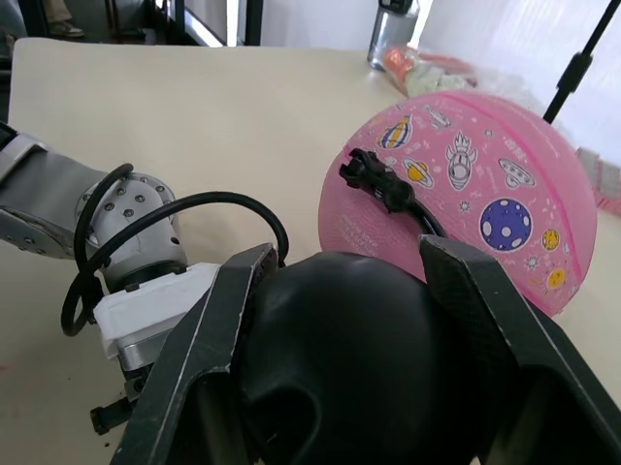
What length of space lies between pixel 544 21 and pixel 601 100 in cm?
19.3

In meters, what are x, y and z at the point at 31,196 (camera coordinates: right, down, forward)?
(-0.166, -0.020, 0.222)

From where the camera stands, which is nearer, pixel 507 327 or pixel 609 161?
pixel 507 327

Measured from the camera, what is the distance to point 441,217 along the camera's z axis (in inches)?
7.64

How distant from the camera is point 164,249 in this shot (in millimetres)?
232

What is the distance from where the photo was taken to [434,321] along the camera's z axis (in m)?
0.071

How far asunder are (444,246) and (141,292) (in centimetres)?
13.3

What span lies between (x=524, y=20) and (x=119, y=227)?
0.859 metres

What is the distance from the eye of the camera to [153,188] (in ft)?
0.811

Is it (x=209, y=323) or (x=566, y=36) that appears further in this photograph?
(x=566, y=36)

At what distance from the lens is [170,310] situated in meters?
0.162

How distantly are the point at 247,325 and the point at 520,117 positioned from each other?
0.714 feet

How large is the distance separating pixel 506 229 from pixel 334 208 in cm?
9.5

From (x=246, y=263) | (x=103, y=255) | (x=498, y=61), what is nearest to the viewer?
(x=246, y=263)

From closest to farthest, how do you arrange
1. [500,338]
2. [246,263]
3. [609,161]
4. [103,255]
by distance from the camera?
[500,338], [246,263], [103,255], [609,161]

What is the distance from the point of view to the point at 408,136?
0.215m

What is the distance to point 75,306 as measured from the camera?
0.203 meters

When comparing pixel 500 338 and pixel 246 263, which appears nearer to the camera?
pixel 500 338

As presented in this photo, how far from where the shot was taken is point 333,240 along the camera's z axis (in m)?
0.238

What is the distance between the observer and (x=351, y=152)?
0.642 feet

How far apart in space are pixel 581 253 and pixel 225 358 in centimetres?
22.7

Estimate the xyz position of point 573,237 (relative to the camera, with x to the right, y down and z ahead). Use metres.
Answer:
(0.144, 0.005, 0.204)

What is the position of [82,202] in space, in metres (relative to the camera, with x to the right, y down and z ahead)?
(-0.142, -0.017, 0.232)
